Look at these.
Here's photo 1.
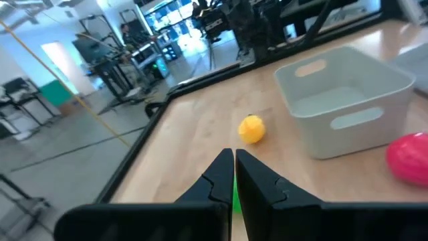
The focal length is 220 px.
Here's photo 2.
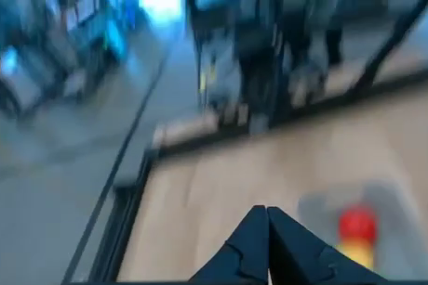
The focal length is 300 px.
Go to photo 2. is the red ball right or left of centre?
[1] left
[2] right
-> [2]
